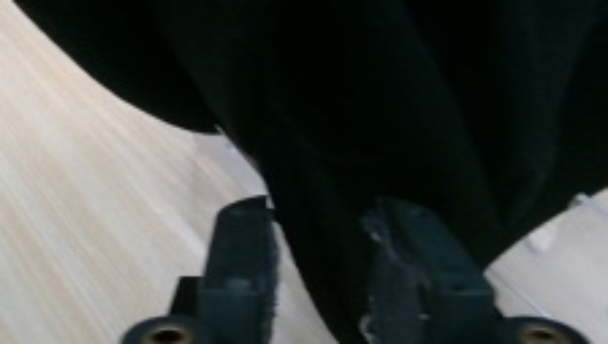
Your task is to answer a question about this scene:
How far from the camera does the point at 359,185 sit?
10.4cm

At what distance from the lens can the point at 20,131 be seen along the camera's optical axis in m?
0.30

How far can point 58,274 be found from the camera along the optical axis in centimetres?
25.1

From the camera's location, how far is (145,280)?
9.91 inches

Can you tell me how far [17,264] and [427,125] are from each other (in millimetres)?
211

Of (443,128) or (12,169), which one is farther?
(12,169)

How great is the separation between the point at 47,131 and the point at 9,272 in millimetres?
85

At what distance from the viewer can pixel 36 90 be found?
324 mm

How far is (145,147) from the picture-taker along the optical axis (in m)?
0.30

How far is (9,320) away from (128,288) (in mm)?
50

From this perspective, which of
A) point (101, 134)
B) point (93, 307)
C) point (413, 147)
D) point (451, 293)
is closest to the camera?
point (451, 293)

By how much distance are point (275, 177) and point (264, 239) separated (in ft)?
0.06

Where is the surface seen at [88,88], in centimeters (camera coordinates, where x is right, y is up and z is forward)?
(-12.1, 4.7, 32.6)

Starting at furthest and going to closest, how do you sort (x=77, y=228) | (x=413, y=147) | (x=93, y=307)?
(x=77, y=228) → (x=93, y=307) → (x=413, y=147)

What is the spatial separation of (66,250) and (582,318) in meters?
0.23

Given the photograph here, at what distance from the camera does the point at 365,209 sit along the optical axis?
0.11 meters

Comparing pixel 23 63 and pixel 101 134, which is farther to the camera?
pixel 23 63

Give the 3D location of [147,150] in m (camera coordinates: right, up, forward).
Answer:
(-0.080, 0.011, 0.299)

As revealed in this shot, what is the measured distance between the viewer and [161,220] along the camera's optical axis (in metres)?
0.27

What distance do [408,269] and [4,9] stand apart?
14.52 inches

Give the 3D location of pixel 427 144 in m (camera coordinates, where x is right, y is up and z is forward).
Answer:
(0.020, 0.004, 0.100)

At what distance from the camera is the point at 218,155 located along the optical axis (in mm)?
299

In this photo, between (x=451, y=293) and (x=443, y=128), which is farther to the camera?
(x=443, y=128)
